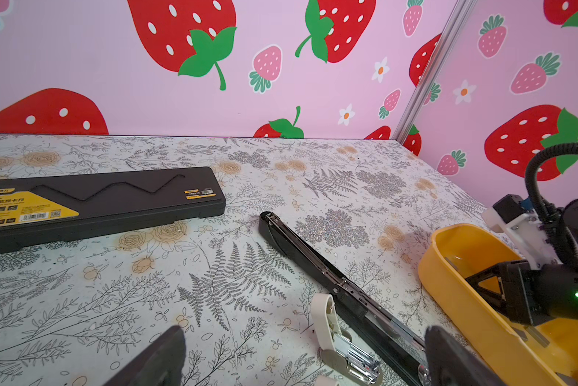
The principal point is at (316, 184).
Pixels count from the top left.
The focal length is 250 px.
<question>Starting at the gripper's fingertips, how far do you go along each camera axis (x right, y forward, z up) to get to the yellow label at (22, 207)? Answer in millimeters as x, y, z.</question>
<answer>(-303, 168, 42)</answer>
